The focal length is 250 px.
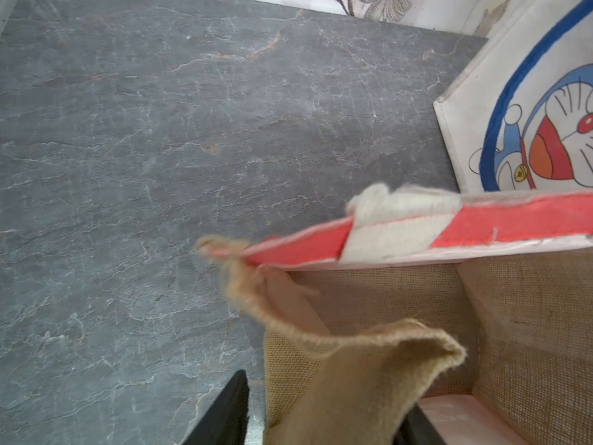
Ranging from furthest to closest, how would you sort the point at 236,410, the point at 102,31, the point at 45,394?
the point at 102,31 > the point at 45,394 > the point at 236,410

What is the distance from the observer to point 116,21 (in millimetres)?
356

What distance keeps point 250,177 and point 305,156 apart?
7.9 centimetres

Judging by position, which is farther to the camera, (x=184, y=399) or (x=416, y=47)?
(x=416, y=47)

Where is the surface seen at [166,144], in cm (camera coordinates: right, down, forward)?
(-15.8, -9.0, 31.8)

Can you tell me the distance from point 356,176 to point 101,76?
349mm

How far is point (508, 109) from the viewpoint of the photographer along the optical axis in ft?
0.835

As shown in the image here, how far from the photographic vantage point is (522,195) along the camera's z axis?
81 mm

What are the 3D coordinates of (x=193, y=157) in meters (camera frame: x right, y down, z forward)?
(-0.126, -0.076, 0.318)

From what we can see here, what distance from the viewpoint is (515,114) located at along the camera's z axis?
0.247m

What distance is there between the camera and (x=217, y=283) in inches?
11.15

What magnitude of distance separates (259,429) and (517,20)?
467 millimetres

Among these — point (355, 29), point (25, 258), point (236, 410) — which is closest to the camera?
point (236, 410)

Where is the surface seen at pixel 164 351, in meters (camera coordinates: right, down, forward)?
(-0.132, 0.122, 0.263)

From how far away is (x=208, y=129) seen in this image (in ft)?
1.080

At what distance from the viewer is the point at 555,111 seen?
0.686 feet

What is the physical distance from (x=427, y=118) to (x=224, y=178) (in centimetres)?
31.9

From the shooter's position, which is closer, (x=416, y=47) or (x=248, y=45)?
(x=248, y=45)

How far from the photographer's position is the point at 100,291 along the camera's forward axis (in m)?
0.271

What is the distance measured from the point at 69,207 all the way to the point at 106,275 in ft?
0.271

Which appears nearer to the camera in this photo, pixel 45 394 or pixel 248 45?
pixel 45 394

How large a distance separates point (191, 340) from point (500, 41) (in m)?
0.448

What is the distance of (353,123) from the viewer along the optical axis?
359mm
